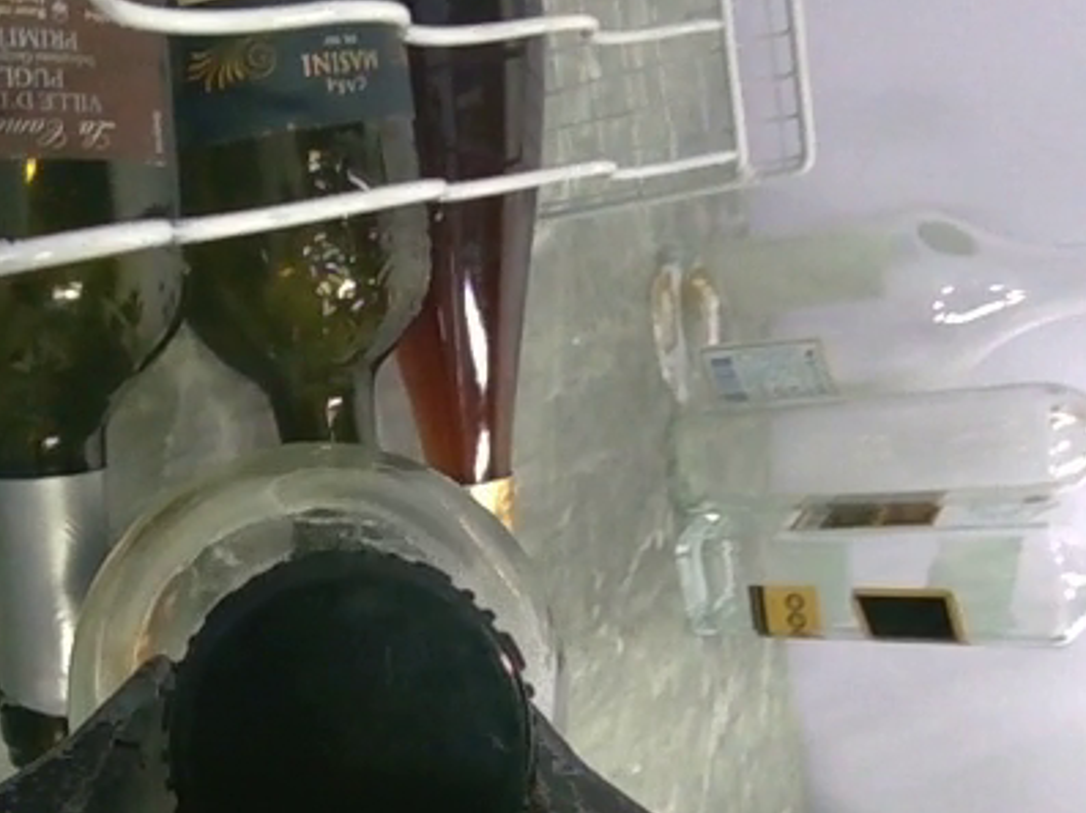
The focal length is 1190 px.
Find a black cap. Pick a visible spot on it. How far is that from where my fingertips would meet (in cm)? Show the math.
Where the fingertips would meet: at (342, 683), depth ≈ 14.9 cm
Black cap: at (348, 699), depth ≈ 11.8 cm
Ahead = object depth - fingertip depth = 11.8 - 14.9 = -3.1 cm
Right of the fingertips ≈ 0.2 cm
Down from the fingertips ≈ -0.2 cm
Straight-line distance = √(ahead² + right² + down²) = √((-3.1)² + 0.2² + (-0.2)²) = 3.1 cm
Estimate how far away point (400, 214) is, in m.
0.316
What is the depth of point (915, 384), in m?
0.589
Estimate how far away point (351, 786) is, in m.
0.118
